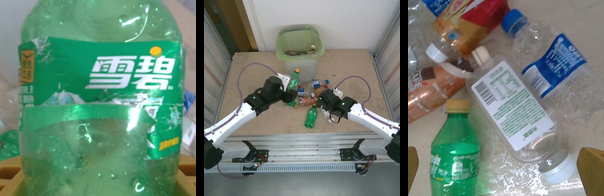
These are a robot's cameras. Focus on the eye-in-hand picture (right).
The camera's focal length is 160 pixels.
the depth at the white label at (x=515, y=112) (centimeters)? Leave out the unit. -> 18.1
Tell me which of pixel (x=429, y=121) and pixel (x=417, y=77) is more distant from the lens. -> pixel (x=429, y=121)
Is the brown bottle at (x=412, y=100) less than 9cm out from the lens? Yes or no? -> no
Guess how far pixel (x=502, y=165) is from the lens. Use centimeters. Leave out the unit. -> 22.2
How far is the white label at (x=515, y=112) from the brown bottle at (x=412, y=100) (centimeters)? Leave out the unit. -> 12.8
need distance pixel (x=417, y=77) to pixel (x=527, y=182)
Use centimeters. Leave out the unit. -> 19.6
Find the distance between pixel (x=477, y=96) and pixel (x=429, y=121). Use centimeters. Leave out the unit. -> 11.3
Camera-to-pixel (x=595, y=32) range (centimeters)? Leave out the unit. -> 21.0
